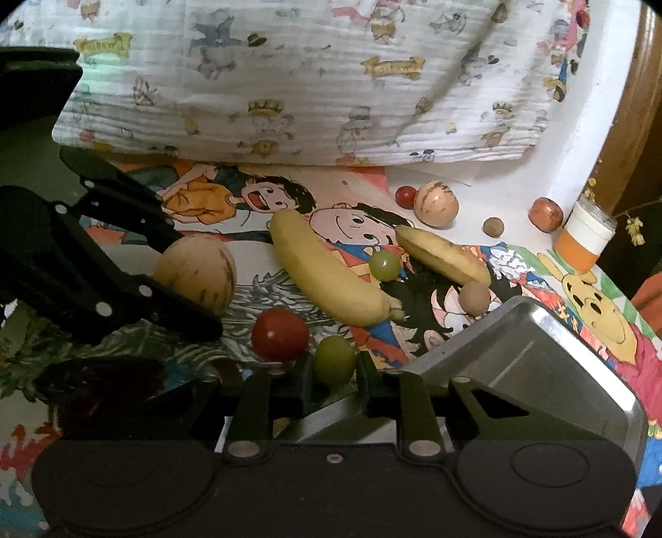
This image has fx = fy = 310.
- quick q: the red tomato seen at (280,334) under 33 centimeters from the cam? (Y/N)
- Y
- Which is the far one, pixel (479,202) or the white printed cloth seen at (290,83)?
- Pixel (479,202)
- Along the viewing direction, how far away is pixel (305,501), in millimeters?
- 41 millimeters
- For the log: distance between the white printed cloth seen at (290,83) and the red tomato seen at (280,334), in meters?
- 0.246 meters
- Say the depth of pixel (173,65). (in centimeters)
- 21.2 centimeters
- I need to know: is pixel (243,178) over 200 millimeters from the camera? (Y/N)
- Y
